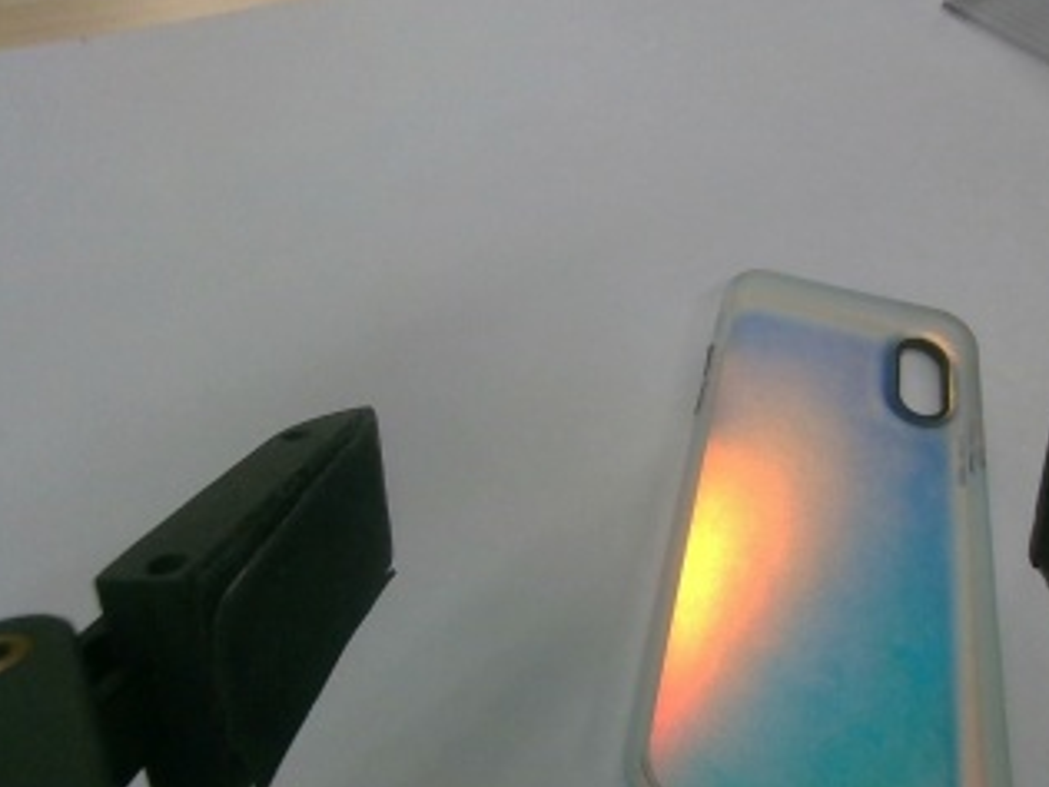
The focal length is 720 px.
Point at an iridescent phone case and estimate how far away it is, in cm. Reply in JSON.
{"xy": [821, 685], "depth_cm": 15.5}
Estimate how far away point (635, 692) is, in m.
0.150
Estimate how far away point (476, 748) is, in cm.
14.1
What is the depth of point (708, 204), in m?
0.247
